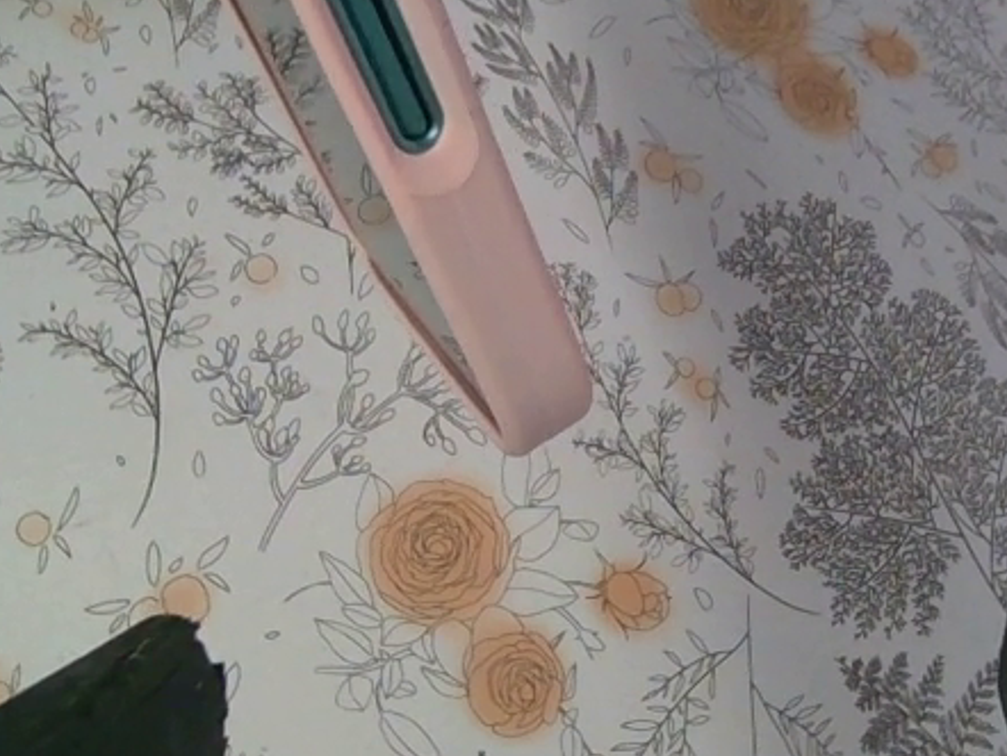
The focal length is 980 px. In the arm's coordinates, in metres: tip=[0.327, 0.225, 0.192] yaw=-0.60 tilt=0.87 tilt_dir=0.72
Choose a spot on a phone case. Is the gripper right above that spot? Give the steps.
Phone case: at (429, 203)
Where the gripper would land: (450, 695)
Error right in the picture ~ -0.024 m
Error up in the picture ~ 0.039 m
Picture right, in the arm's axes = (cos(yaw), sin(yaw)) = (cos(-0.60), sin(-0.60)) = (0.825, -0.565)
Picture up, in the arm's axes = (-sin(yaw), cos(yaw)) = (0.565, 0.825)
Move = error right * picture right + error up * picture up = -0.024 * (0.825, -0.565) + 0.039 * (0.565, 0.825) = (0.002, 0.046) m
Target = tip + move = (0.327, 0.225) + (0.002, 0.046) = (0.329, 0.271) m
Length of the move = sqrt(0.002**2 + 0.046**2) = 0.046 m
Lined up (within 0.02 m)? 0.046 >= 0.02, so no
